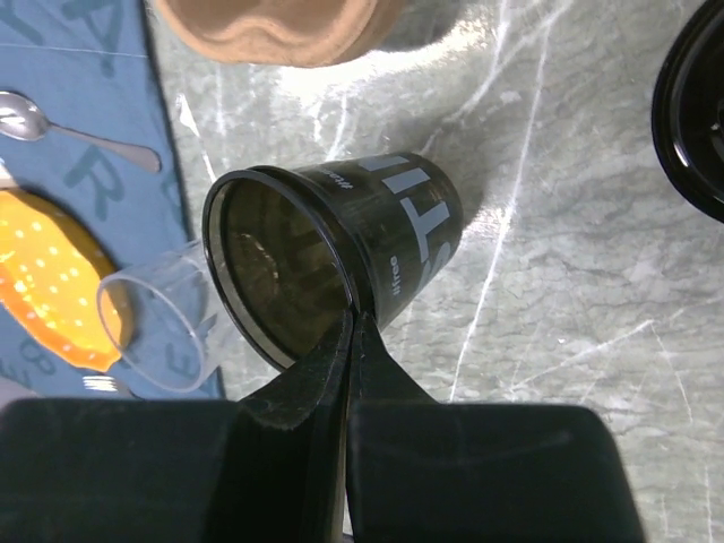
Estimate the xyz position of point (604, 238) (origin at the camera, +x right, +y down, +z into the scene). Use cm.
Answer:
(11.5, -1.5, 21.7)

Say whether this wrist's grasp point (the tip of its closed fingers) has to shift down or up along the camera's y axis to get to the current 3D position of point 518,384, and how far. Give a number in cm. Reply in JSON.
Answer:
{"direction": "down", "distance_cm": 5.4}

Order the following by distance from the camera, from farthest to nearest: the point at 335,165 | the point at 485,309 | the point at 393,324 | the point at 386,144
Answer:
the point at 393,324 → the point at 485,309 → the point at 386,144 → the point at 335,165

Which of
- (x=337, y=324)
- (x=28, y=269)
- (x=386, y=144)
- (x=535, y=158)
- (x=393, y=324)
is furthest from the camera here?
(x=28, y=269)

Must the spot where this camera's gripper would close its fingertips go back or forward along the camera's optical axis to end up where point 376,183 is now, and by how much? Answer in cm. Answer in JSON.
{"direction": "forward", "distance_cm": 3.0}

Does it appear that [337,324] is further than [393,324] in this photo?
No

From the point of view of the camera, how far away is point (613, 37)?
180 millimetres

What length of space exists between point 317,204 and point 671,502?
0.956 feet

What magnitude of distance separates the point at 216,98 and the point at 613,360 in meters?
0.280

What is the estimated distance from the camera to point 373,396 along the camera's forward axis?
8.0cm

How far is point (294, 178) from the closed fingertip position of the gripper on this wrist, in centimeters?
5.5

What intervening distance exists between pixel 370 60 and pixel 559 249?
0.449ft

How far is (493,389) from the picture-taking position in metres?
0.289

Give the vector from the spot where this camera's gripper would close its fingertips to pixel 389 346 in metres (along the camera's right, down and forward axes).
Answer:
(0.019, 0.036, 0.160)

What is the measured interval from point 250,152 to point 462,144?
0.135 meters

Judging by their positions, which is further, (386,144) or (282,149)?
(282,149)

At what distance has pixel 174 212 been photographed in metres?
0.329

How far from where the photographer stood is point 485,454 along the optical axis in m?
0.031

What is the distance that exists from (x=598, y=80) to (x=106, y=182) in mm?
345

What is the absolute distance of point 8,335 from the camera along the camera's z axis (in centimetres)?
55.8

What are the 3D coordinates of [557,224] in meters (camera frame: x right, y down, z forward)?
(0.094, -0.022, 0.224)

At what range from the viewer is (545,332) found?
254 mm

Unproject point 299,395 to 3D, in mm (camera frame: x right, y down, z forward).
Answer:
(-13, 23, 80)

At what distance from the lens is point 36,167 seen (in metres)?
0.371

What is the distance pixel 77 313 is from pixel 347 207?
0.422 m

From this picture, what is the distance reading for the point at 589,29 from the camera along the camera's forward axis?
0.182 m

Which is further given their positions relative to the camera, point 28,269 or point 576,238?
point 28,269
